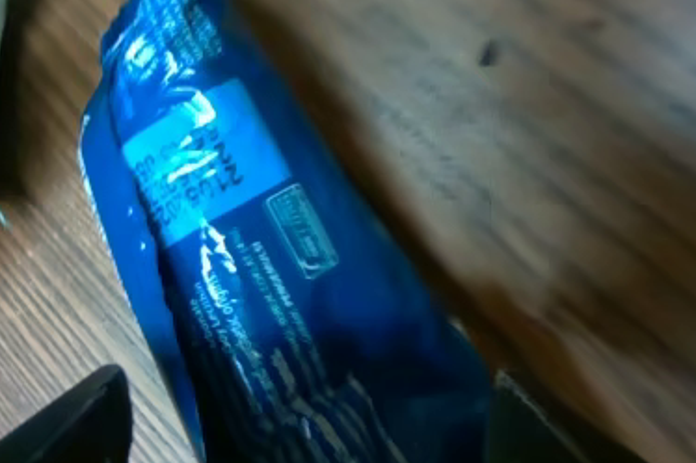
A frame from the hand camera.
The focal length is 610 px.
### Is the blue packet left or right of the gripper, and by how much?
Right by 0.003 metres.

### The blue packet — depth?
0.094 metres.

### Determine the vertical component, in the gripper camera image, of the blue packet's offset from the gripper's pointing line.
Up by 0.004 metres.

